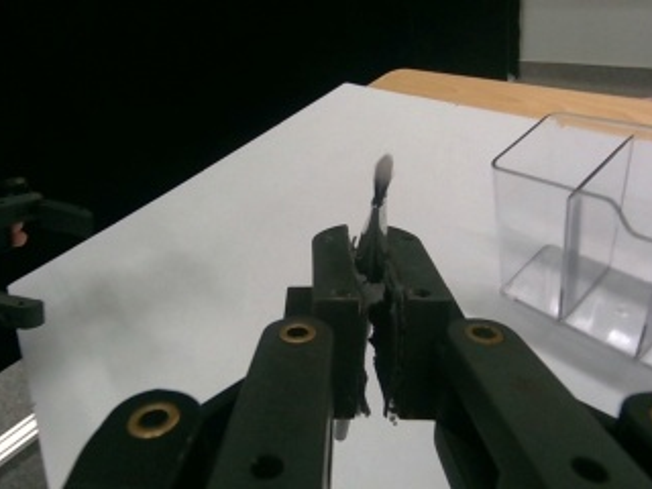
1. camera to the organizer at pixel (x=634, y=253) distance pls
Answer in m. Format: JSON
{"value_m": 0.197}
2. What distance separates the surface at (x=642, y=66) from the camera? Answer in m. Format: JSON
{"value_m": 1.537}
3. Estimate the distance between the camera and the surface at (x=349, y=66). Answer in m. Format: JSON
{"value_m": 1.310}
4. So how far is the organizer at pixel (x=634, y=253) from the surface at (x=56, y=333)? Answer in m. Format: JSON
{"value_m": 0.437}
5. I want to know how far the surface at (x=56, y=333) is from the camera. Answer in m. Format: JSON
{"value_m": 0.396}
